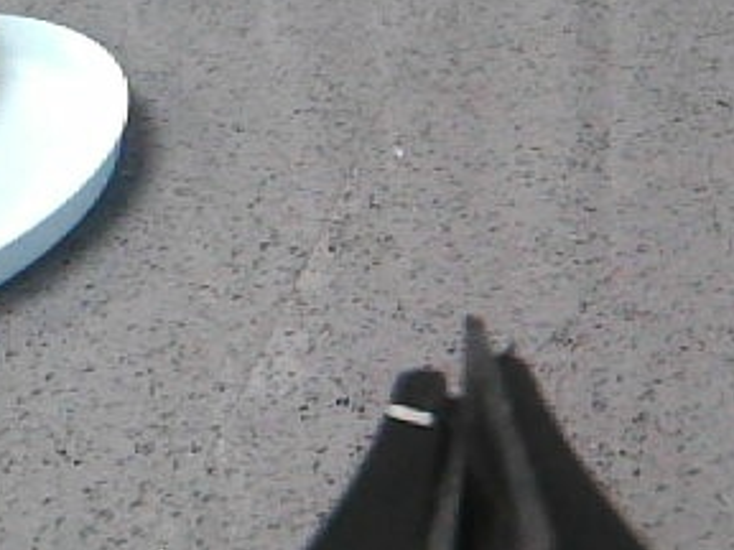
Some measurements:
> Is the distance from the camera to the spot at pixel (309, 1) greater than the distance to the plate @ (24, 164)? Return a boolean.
true
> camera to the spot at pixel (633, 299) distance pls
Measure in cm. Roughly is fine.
37 cm
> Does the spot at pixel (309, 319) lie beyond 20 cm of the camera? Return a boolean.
true
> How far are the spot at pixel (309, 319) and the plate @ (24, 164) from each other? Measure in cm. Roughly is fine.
14 cm
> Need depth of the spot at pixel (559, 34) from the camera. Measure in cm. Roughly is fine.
49 cm
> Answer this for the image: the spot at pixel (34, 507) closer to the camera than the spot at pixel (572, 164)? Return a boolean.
true
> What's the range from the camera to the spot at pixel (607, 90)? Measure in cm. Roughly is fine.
45 cm
